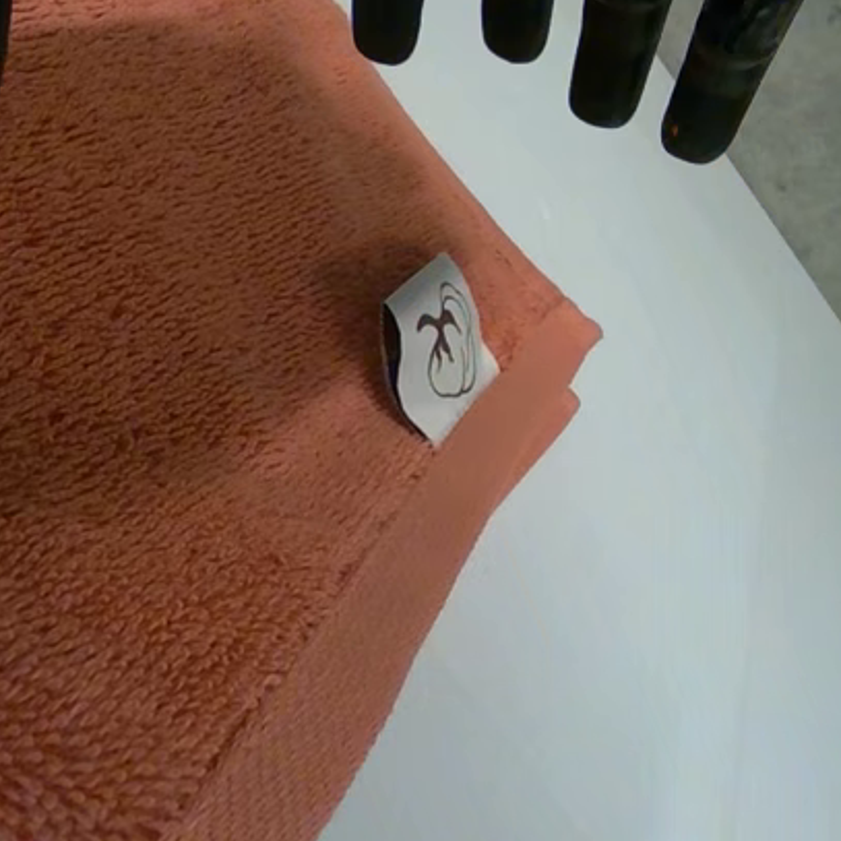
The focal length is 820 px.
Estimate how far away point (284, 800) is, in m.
0.11
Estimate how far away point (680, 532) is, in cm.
26.3
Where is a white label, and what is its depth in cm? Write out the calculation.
Location: (437, 348)
Edges: (410, 280), (458, 419)
Size in the image = sqrt((458 - 410)^2 + (419 - 280)^2) = 147 px
Physical size ≈ 3.3 cm
Depth = focal length * physical size / size in the image = 820 * 3.3 / 147 = 18.4 cm
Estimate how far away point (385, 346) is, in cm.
17.2
